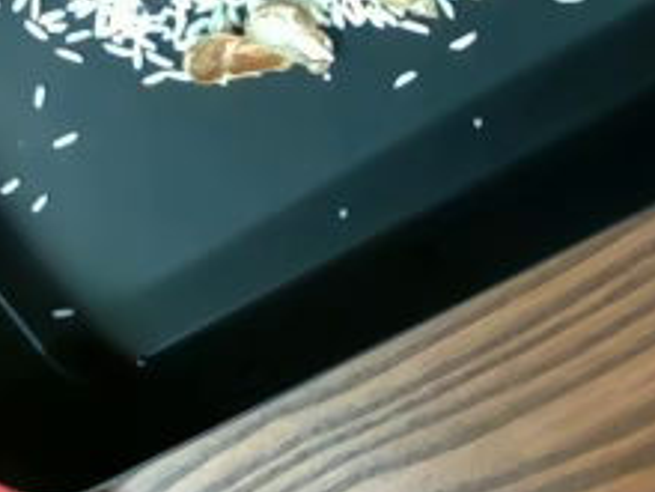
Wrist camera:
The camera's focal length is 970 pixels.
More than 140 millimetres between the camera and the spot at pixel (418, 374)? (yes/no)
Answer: yes
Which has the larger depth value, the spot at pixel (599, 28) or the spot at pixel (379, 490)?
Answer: spot at pixel (379, 490)
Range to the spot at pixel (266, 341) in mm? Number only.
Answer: 246
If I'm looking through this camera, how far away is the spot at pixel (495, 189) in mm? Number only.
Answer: 235
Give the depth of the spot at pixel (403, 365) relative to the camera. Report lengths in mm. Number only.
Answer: 264
